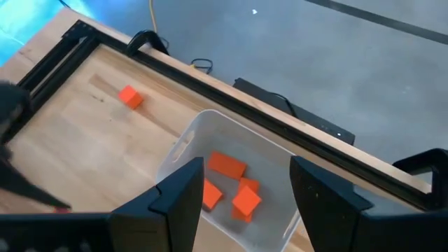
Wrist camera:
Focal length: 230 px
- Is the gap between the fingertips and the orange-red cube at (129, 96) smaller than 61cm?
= yes
